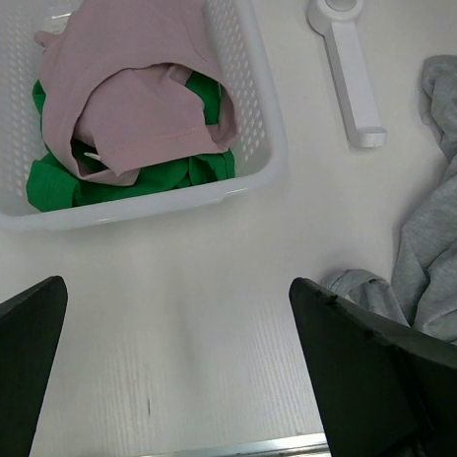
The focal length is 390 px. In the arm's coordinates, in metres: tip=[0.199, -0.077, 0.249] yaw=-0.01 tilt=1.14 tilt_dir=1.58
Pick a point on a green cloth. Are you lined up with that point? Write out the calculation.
Green cloth: at (54, 189)
Where the gripper would land if lowered straight down: (194, 325)
Gap right in the picture: about -0.124 m
Gap up in the picture: about 0.114 m
Picture right, in the arm's axes = (cos(yaw), sin(yaw)) = (cos(-0.01), sin(-0.01)) = (1.000, -0.010)
Picture up, in the arm's axes = (-sin(yaw), cos(yaw)) = (0.010, 1.000)
Move = gap right * picture right + gap up * picture up = -0.124 * (1.000, -0.010) + 0.114 * (0.010, 1.000) = (-0.123, 0.115) m
Goal = tip + move = (0.199, -0.077) + (-0.123, 0.115) = (0.076, 0.038) m
Length of the move = sqrt((-0.123)^2 + 0.115^2) = 0.168 m
Lined up (within 0.02 m)? 0.168 >= 0.02, so no
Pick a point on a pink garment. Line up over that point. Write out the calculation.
Pink garment: at (116, 71)
Where the gripper would land if lowered straight down: (194, 325)
Gap right in the picture: about -0.068 m
Gap up in the picture: about 0.216 m
Picture right, in the arm's axes = (cos(yaw), sin(yaw)) = (cos(-0.01), sin(-0.01)) = (1.000, -0.010)
Picture up, in the arm's axes = (-sin(yaw), cos(yaw)) = (0.010, 1.000)
Move = gap right * picture right + gap up * picture up = -0.068 * (1.000, -0.010) + 0.216 * (0.010, 1.000) = (-0.066, 0.217) m
Goal = tip + move = (0.199, -0.077) + (-0.066, 0.217) = (0.133, 0.140) m
Length of the move = sqrt((-0.066)^2 + 0.217^2) = 0.227 m
Already lined up (within 0.02 m)? 0.227 >= 0.02, so no
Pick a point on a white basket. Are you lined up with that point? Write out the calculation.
White basket: at (4, 59)
Where the gripper would land if lowered straight down: (194, 325)
Gap right in the picture: about -0.193 m
Gap up in the picture: about 0.258 m
Picture right, in the arm's axes = (cos(yaw), sin(yaw)) = (cos(-0.01), sin(-0.01)) = (1.000, -0.010)
Picture up, in the arm's axes = (-sin(yaw), cos(yaw)) = (0.010, 1.000)
Move = gap right * picture right + gap up * picture up = -0.193 * (1.000, -0.010) + 0.258 * (0.010, 1.000) = (-0.190, 0.260) m
Goal = tip + move = (0.199, -0.077) + (-0.190, 0.260) = (0.009, 0.183) m
Length of the move = sqrt((-0.190)^2 + 0.260^2) = 0.322 m
Lined up (within 0.02 m)? 0.322 >= 0.02, so no
